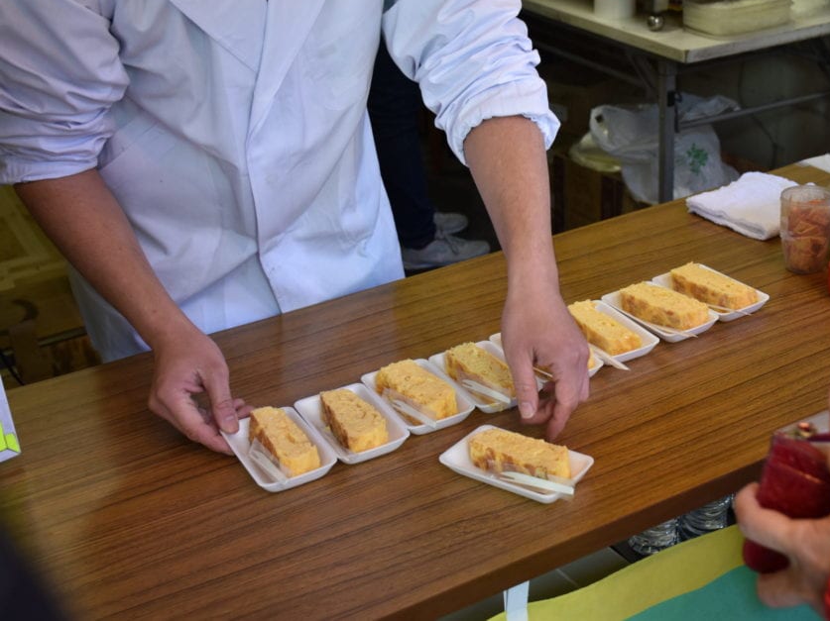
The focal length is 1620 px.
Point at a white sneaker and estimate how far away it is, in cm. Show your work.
Location: (442, 252)
Edge pixels: (403, 259), (489, 244)
Size in the image = √((489 - 403)² + (259 - 244)²) = 87 px
Actual size ≈ 18.5 cm
Depth = focal length · actual size / size in the image = 1620 · 18.5 / 87 = 344.5 cm
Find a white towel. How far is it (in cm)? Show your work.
Location: (745, 204)
Edge pixels: (687, 209), (795, 184)
Size in the image = √((795 - 687)² + (209 - 184)²) = 111 px
Actual size ≈ 15.2 cm
Depth = focal length · actual size / size in the image = 1620 · 15.2 / 111 = 221.8 cm
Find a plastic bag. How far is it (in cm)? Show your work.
Location: (645, 147)
Edge pixels: (589, 131), (736, 170)
Size in the image = √((736 - 589)² + (170 - 131)²) = 152 px
Actual size ≈ 29.8 cm
Depth = focal length · actual size / size in the image = 1620 · 29.8 / 152 = 317.6 cm
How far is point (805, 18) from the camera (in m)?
3.103
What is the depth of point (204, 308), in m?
2.093
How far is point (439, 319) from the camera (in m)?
2.047
